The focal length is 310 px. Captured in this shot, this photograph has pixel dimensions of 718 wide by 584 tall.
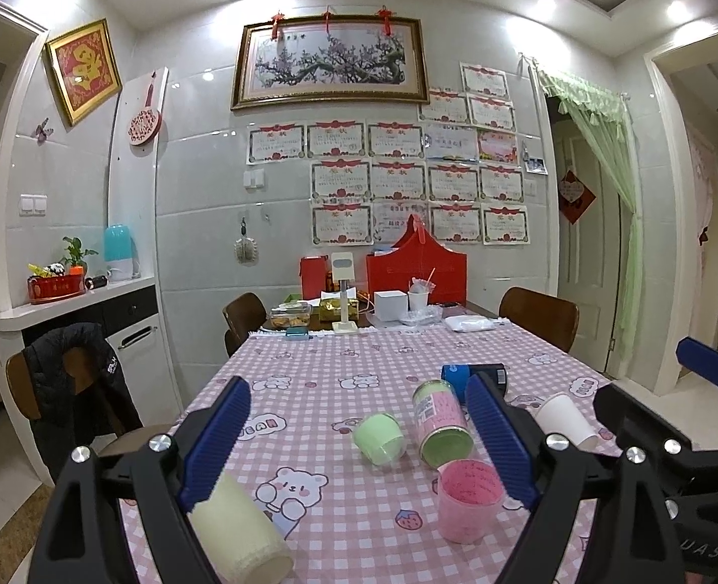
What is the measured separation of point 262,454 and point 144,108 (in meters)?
1.747

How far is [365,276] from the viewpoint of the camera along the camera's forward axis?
1.440 meters

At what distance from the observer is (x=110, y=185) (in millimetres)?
1225

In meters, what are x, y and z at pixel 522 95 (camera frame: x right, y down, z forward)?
(0.925, -1.113, 1.317)

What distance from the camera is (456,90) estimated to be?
130.3 cm

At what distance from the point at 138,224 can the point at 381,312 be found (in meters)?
1.316

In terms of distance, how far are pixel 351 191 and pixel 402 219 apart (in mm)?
267

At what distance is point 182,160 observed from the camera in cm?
128.5

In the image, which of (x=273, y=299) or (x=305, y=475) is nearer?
(x=305, y=475)

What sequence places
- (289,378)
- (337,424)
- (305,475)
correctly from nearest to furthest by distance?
(305,475)
(337,424)
(289,378)

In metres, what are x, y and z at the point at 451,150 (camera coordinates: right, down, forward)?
(0.450, -0.692, 1.357)

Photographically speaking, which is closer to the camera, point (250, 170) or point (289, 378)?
point (289, 378)

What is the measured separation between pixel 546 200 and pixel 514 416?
1.748 meters

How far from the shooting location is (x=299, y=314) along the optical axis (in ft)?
3.381

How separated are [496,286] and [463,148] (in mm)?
719

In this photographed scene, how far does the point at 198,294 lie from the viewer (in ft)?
4.605

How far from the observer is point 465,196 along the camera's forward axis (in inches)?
55.08

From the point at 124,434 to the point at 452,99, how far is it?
204.6 cm

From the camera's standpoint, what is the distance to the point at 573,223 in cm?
197.9

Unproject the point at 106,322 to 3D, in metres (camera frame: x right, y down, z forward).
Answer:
(-1.025, 0.119, 0.944)

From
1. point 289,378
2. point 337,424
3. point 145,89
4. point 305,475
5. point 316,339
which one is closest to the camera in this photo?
point 305,475

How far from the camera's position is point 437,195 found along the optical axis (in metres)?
1.392
